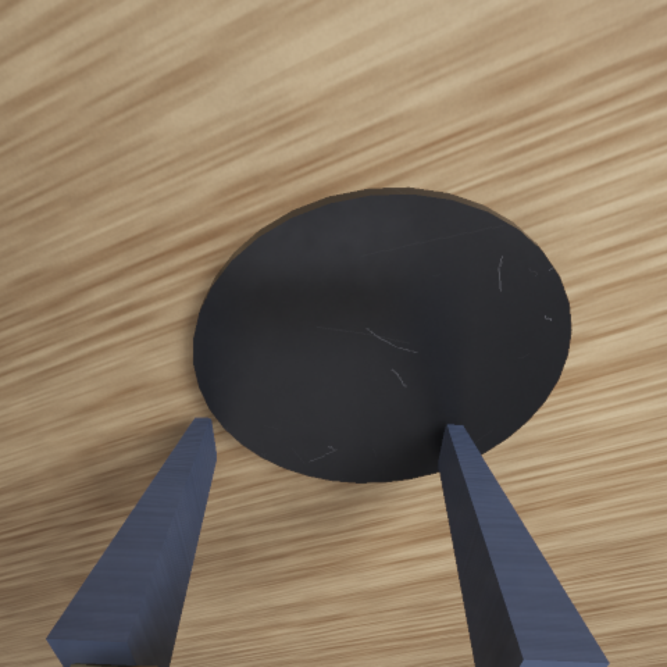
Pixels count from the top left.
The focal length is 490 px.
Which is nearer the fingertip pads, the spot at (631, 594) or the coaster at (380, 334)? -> the coaster at (380, 334)
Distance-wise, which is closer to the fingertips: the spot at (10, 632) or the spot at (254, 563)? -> the spot at (254, 563)
